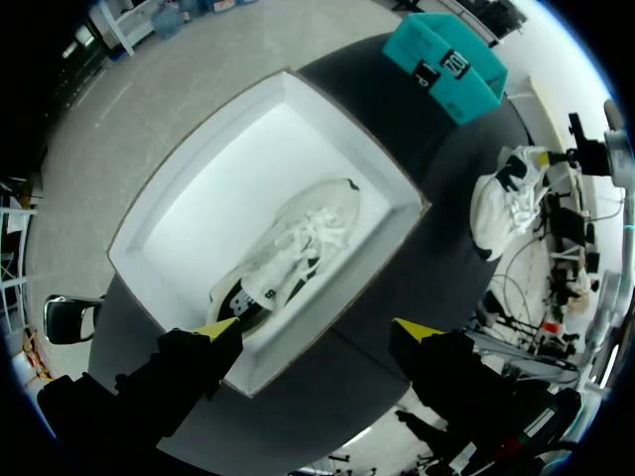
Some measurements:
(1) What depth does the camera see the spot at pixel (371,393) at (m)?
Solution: The distance from the camera to the spot at pixel (371,393) is 0.375 m.
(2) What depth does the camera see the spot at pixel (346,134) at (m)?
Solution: The distance from the camera to the spot at pixel (346,134) is 0.279 m.
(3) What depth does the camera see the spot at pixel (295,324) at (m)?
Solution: The distance from the camera to the spot at pixel (295,324) is 0.314 m.
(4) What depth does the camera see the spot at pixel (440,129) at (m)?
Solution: The distance from the camera to the spot at pixel (440,129) is 0.383 m.
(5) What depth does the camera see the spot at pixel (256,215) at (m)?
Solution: The distance from the camera to the spot at pixel (256,215) is 0.318 m.
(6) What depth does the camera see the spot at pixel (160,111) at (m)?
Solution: The distance from the camera to the spot at pixel (160,111) is 0.879 m.
